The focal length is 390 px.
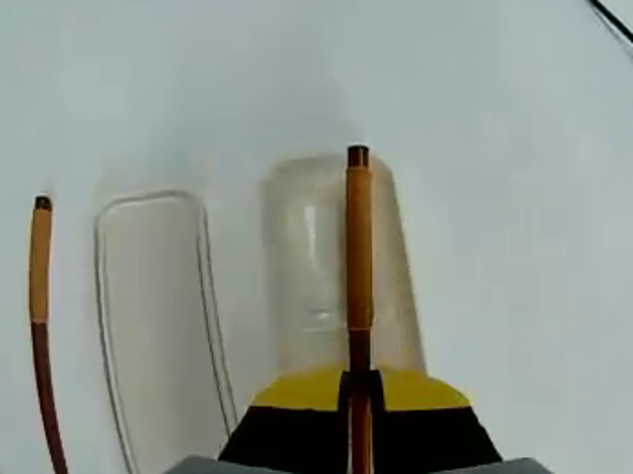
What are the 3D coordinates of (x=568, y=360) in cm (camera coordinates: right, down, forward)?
(11.9, 6.3, 15.1)

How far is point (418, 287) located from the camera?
0.159 m

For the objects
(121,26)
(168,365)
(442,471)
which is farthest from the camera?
(121,26)

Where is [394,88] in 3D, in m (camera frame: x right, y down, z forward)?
(0.040, -0.076, 0.184)

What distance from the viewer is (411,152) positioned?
17.5cm

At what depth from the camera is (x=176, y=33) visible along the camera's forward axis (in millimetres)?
189

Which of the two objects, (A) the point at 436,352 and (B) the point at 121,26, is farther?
(B) the point at 121,26

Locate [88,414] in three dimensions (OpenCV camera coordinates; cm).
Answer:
(-10.3, 8.2, 13.8)

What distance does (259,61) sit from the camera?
185 millimetres

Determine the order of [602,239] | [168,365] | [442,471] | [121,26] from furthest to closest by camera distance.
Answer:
[121,26], [602,239], [168,365], [442,471]

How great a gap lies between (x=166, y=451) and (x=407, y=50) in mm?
232

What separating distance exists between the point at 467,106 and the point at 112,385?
21.9 centimetres

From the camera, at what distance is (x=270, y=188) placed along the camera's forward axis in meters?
0.167

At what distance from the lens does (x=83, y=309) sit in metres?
0.150

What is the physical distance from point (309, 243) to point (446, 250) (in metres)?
0.060

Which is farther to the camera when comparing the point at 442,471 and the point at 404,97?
the point at 404,97

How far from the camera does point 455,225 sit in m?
0.167

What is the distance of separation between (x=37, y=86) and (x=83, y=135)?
63 millimetres

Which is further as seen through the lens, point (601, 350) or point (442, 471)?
point (601, 350)

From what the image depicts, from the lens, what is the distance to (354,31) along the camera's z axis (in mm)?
193

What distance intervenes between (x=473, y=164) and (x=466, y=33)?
0.303 ft

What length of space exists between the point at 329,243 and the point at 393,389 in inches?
2.82

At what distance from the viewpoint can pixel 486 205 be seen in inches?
6.68
